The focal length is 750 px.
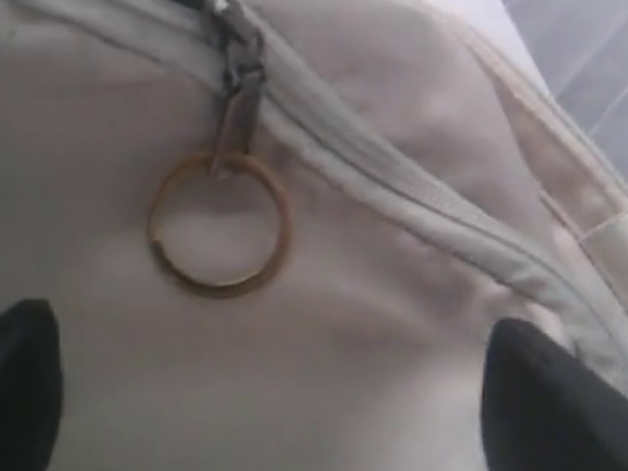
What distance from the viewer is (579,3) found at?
52.4cm

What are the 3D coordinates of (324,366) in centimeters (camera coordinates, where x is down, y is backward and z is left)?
(2.7, -15.8, -0.2)

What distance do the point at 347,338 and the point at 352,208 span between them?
27 mm

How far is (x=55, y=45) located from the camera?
0.391ft

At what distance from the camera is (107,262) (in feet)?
0.469

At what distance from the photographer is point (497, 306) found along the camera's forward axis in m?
0.156

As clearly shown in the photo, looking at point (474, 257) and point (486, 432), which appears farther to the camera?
point (474, 257)

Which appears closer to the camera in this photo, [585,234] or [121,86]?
[121,86]

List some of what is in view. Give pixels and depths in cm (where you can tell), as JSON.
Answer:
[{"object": "zipper slider", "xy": [233, 38], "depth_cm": 13.4}, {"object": "brass ring", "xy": [220, 222]}]

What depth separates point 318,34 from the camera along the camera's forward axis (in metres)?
0.147

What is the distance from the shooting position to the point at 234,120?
0.142 m

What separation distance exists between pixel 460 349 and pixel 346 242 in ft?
0.105

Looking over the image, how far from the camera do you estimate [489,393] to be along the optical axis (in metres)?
0.121

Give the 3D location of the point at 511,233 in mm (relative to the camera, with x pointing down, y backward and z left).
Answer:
(-1, -158, -40)

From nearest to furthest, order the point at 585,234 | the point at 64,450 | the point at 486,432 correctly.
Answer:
the point at 486,432
the point at 64,450
the point at 585,234

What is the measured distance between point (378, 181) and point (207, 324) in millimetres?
45

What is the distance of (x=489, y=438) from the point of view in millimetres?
121
